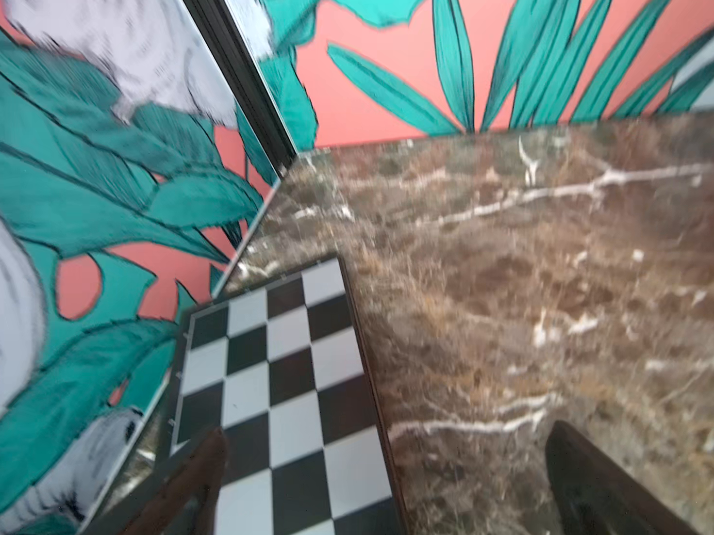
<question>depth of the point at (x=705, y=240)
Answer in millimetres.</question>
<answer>Around 215mm</answer>
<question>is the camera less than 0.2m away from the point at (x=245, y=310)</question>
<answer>No</answer>
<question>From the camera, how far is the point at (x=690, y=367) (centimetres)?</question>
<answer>Around 17.7cm</answer>
